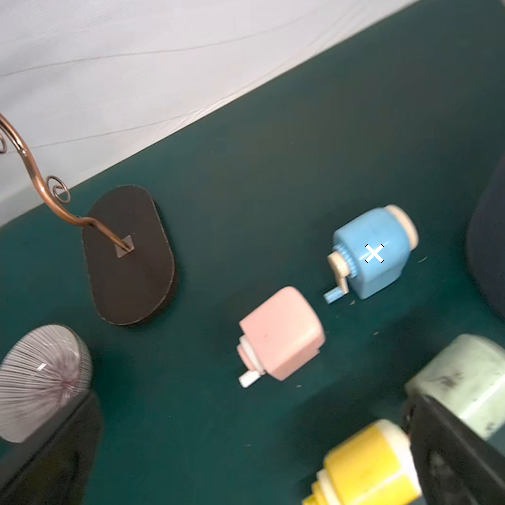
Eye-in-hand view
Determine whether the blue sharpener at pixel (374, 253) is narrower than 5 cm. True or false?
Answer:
False
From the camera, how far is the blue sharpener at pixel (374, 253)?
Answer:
Approx. 30.2 cm
